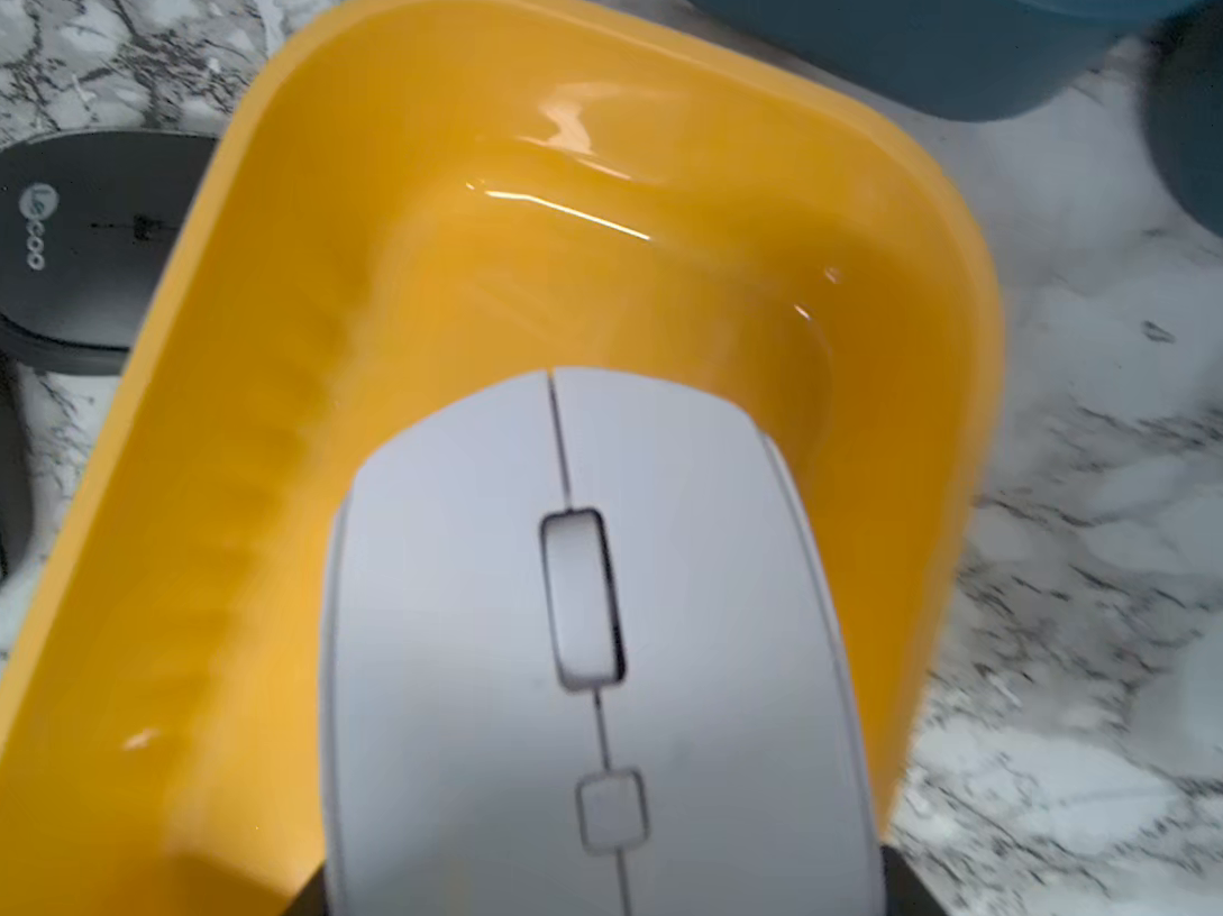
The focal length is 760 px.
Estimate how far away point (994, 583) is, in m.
0.212
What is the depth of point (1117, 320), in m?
0.222
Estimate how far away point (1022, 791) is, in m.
0.206
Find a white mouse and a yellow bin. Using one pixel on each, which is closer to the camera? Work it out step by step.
White mouse: pixel (605, 886), depth ≈ 7.5 cm
Yellow bin: pixel (509, 184), depth ≈ 21.4 cm
Depths: 7.5 < 21.4
Closer to the camera: white mouse
